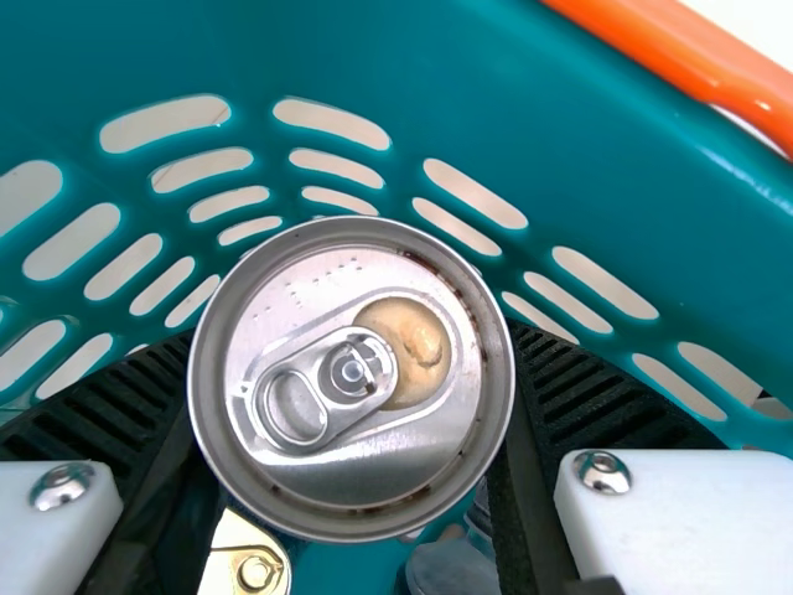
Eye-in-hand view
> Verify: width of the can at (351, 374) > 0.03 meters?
yes
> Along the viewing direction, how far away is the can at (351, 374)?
0.089 meters
